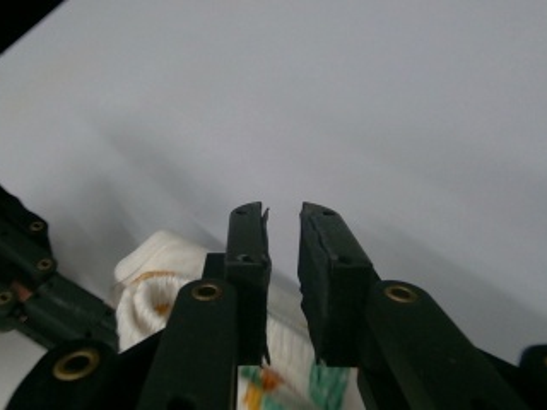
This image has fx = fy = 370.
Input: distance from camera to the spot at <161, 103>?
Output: 27.7 centimeters from the camera.
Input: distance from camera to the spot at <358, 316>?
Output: 7.3 centimeters from the camera.
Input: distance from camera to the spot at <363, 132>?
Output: 21.0 centimeters from the camera.
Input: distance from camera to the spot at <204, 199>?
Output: 21.8 centimeters from the camera.
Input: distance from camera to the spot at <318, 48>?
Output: 25.7 centimeters from the camera.
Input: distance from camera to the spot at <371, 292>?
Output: 6.9 centimeters from the camera.
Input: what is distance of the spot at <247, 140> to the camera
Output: It's 23.2 centimeters away.
